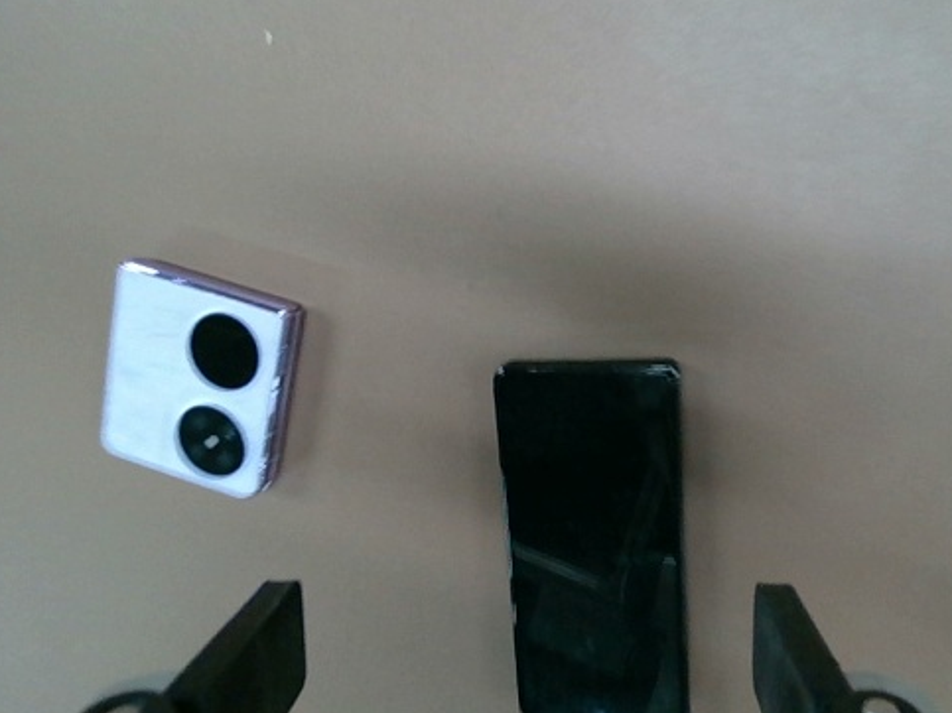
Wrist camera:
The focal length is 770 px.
How wide does the hand have to open to take the lavender-white flip phone at pixel (200,381)?
A: 7.8 centimeters
B: 4.2 centimeters
C: 14.5 centimeters
D: 2.3 centimeters
=> A
Compute the depth of the slab at pixel (594,540) in camera coordinates.
A: 185.8 centimeters
B: 29.8 centimeters
C: 54.8 centimeters
D: 100.9 centimeters
=> B
